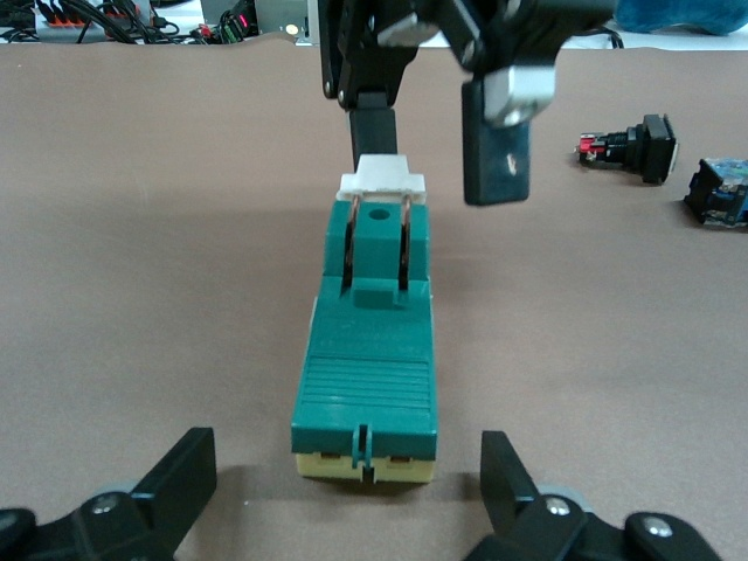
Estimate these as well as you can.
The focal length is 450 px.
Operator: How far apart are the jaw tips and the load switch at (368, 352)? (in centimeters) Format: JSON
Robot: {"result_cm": 4.2}
